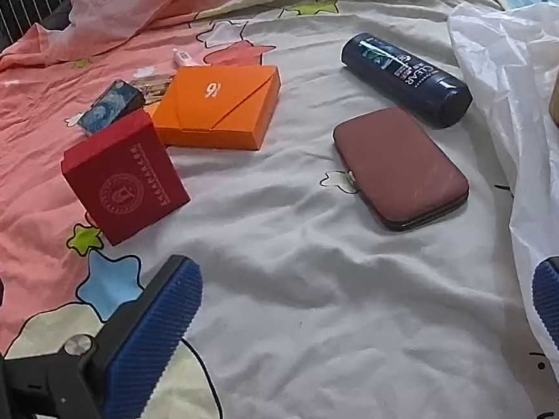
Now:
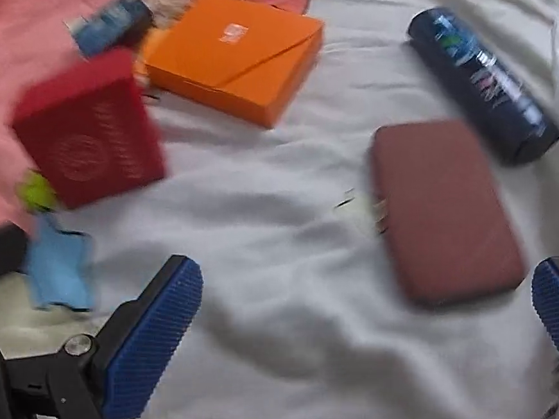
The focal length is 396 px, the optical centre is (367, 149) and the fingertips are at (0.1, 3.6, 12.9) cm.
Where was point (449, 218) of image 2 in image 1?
[401, 167]
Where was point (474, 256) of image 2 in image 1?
[426, 186]
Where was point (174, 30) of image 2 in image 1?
[164, 100]
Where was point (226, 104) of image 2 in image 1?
[220, 141]
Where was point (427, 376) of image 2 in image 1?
[416, 271]
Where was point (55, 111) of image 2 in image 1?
[101, 159]
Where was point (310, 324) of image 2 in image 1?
[320, 258]
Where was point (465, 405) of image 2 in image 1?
[451, 284]
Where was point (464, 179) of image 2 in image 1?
[406, 141]
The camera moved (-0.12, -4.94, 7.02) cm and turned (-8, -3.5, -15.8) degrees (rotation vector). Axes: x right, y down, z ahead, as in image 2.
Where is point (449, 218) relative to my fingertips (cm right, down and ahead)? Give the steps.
Match in image 1: (401, 167)
Lens distortion: small
Corrected for the turn = (401, 167) rotated by (8, 3.5, 15.8) degrees = (427, 124)
Shift in y = 124 − 218 = -94 px
Pixels from centre = 124 − 149 = -25 px
Depth = (focal length × move down − pixels from centre × move ahead) ÷ shift = (396 × (-4.94) − (-25) × 7.02) ÷ (-94) = (-1956.24 − (-175.5)) ÷ (-94) = -1780.74 ÷ (-94) = 18.9 cm
Right of the camera = (x − centre x) × depth ÷ focal length = (449 − 367) × 18.9 ÷ 396 = 3.9 cm
Down from the camera = (y − centre y) × depth ÷ focal length = (218 − 149) × 18.9 ÷ 396 = 3.3 cm
From the fingertips = (right, down, depth) − fingertips = (3.9, 3.3, 18.9) − (0.1, 3.6, 12.9) = (3.8, -0.3, 6.0) cm
Is that point where the fingertips would close? no
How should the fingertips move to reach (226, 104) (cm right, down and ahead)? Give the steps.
Match in image 1: (220, 141)
Lens distortion: small
Corrected for the turn = (220, 141) rotated by (8, 3.5, 15.8) degrees = (259, 50)
Shift in y = 50 − 104 = -54 px
Pixels from centre = 50 − 149 = -99 px
Depth = (focal length × move down − pixels from centre × move ahead) ÷ shift = (396 × (-4.94) − (-99) × 7.02) ÷ (-54) = (-1956.24 − (-694.98)) ÷ (-54) = -1261.26 ÷ (-54) = 23.4 cm
Right of the camera ≈ -8.7 cm
Down from the camera ≈ -2.8 cm
From the fingertips = (right, down, depth) − fingertips = (-8.7, -2.8, 23.4) − (0.1, 3.6, 12.9) = (-8.8, -6.4, 10.5) cm
Is that point where the fingertips would close? no
